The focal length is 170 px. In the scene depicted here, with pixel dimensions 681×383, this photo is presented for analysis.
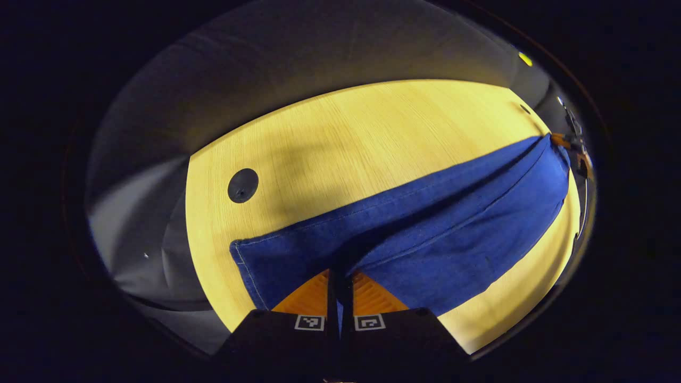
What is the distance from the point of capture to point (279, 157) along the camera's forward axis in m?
0.212

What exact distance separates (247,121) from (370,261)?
298mm

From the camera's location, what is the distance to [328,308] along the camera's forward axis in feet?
0.256

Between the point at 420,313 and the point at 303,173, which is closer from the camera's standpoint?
the point at 420,313

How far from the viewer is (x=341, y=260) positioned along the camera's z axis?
0.516 ft

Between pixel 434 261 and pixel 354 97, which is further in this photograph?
pixel 354 97

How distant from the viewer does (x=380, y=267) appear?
0.488ft

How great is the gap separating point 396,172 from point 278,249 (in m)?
0.168

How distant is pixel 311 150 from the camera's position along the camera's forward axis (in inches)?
8.35

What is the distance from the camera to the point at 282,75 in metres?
0.162

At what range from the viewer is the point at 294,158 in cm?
21.0

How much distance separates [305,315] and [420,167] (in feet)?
0.677

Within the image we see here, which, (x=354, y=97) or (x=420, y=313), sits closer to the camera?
(x=420, y=313)

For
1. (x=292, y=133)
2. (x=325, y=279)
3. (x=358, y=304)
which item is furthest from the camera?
(x=292, y=133)

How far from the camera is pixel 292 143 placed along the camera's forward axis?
218 millimetres

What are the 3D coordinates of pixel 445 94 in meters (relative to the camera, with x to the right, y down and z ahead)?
(0.220, -0.236, 0.243)

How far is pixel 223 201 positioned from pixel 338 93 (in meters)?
0.268

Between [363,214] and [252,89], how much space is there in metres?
0.229

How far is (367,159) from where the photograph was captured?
0.664 feet

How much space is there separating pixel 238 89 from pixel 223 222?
0.203m

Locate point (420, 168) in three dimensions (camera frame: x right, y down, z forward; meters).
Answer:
(0.101, -0.036, 0.193)

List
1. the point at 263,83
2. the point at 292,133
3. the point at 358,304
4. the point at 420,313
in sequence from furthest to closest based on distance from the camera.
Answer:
1. the point at 292,133
2. the point at 263,83
3. the point at 358,304
4. the point at 420,313

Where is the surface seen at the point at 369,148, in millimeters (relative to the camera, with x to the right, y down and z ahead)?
(39, -67, 208)
